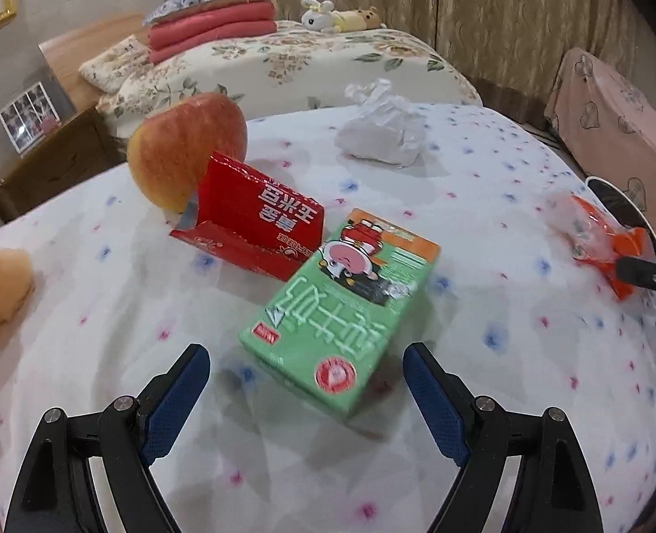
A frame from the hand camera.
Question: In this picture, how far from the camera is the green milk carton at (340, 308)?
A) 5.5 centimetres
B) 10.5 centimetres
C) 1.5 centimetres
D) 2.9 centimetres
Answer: B

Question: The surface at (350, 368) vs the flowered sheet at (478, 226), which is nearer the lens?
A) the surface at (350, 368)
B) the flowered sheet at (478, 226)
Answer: A

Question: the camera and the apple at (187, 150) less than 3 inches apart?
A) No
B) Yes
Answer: A

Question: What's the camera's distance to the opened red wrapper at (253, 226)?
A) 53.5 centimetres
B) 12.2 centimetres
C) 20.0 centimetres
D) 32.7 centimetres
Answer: B

